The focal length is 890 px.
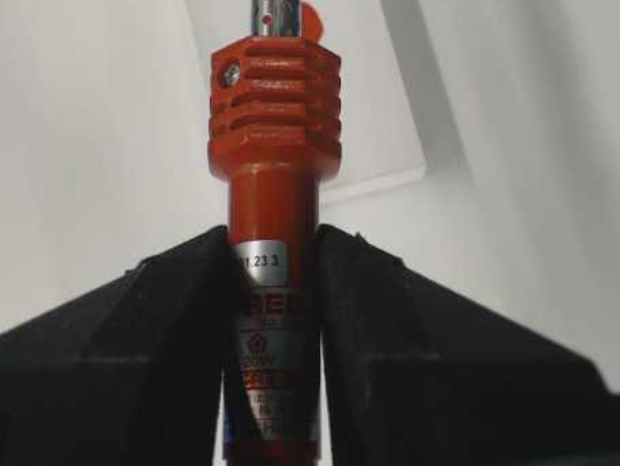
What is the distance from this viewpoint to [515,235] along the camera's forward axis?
0.829 feet

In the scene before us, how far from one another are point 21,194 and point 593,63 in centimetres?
17.6

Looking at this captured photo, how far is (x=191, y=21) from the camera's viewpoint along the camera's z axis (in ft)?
0.876

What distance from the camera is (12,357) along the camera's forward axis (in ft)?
0.276

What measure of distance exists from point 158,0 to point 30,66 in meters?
0.046

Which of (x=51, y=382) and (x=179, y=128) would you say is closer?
(x=51, y=382)

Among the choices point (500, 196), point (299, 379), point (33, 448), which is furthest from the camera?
point (500, 196)

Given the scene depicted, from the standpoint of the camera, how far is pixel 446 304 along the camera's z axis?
4.08 inches

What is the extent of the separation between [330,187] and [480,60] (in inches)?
2.48

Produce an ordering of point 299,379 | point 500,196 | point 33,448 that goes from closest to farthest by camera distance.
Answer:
point 33,448 < point 299,379 < point 500,196

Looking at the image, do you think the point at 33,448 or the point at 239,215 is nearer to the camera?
the point at 33,448

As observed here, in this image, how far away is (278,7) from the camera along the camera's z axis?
0.521ft

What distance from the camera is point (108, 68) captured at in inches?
10.85

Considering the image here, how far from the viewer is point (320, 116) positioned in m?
0.156

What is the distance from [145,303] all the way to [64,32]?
0.200 meters

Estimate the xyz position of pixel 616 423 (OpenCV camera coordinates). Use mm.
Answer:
(25, 16, 75)

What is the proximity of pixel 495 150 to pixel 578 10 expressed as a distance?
0.050m

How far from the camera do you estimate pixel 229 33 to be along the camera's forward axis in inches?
10.41

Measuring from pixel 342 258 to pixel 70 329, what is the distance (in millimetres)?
49

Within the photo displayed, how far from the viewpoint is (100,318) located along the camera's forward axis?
0.321 ft

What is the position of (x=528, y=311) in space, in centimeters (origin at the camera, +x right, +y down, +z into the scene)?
(6.0, 2.2, 24.8)

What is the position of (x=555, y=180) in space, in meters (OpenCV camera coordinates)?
(0.070, -0.015, 0.255)

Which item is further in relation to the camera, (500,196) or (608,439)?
(500,196)
